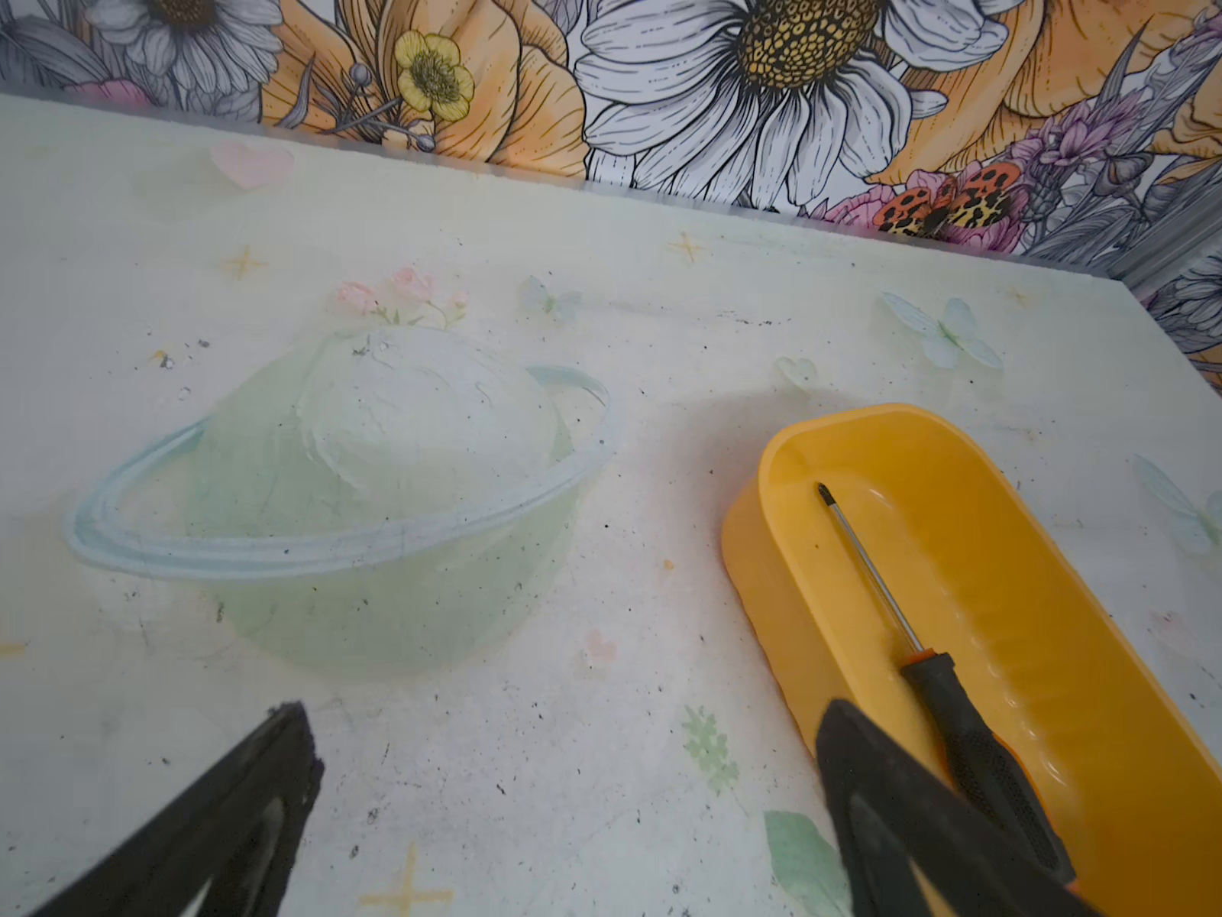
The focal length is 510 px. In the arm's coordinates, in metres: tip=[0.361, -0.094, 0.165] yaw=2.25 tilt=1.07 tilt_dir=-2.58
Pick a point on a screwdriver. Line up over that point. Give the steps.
Screwdriver: at (991, 778)
Where the gripper would land: (487, 785)
Offset right in the picture ≈ 0.238 m
Offset up in the picture ≈ 0.002 m
Picture right, in the arm's axes = (cos(yaw), sin(yaw)) = (cos(2.25), sin(2.25)) = (-0.628, 0.778)
Picture up, in the arm's axes = (-sin(yaw), cos(yaw)) = (-0.778, -0.628)
Move = offset right × picture right + offset up × picture up = 0.238 × (-0.628, 0.778) + 0.002 × (-0.778, -0.628) = (-0.151, 0.184) m
Goal = tip + move = (0.361, -0.094) + (-0.151, 0.184) = (0.210, 0.090) m
Distance to move = √((-0.151)² + 0.184²) = 0.238 m
Already lined up (within 0.02 m)? 0.238 ≥ 0.02, so no
